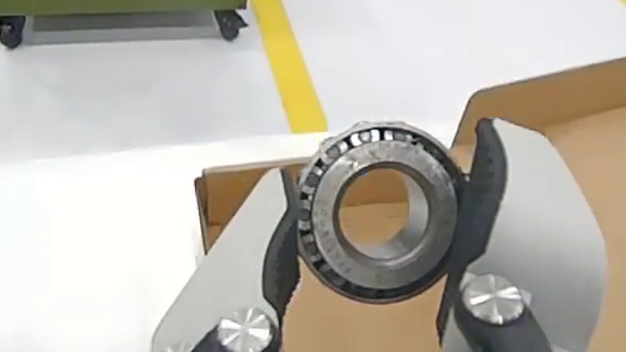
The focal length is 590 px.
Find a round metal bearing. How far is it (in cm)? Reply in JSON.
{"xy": [403, 266], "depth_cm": 12.3}
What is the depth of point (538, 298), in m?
0.092
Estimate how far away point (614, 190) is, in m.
0.479
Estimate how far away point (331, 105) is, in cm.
149.2
